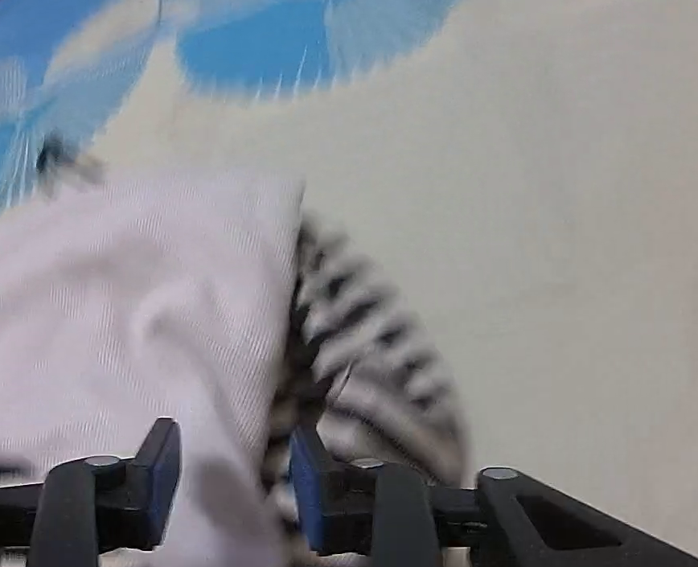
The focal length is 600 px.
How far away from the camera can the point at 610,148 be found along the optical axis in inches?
11.16

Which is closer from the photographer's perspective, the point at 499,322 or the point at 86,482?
the point at 86,482

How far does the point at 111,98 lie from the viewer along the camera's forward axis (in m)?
0.45

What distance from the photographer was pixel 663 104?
0.29 metres

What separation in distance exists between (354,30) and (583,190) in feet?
0.68

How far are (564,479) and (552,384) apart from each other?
0.04m

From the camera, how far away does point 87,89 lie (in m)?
0.47

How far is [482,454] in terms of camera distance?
8.81 inches

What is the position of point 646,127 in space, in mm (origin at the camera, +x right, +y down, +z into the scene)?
(160, -81, 284)

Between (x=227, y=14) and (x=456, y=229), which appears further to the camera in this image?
(x=227, y=14)

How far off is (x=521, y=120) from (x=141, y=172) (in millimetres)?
240

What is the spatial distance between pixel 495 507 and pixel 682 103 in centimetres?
29.2

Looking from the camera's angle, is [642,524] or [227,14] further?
[227,14]

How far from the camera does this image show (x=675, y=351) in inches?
8.73

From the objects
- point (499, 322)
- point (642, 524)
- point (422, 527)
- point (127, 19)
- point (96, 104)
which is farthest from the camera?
point (127, 19)

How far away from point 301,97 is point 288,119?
20mm

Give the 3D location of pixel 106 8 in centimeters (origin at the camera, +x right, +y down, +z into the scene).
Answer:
(-24.6, -29.6, 55.4)

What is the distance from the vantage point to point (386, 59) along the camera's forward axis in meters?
0.37

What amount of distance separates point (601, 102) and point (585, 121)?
18mm

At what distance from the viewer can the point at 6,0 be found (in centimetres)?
69.8

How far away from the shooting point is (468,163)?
0.30 metres

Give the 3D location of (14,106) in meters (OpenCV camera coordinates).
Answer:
(-0.314, -0.174, 0.496)

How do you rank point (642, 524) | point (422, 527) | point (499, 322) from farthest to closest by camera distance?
point (499, 322) > point (642, 524) > point (422, 527)
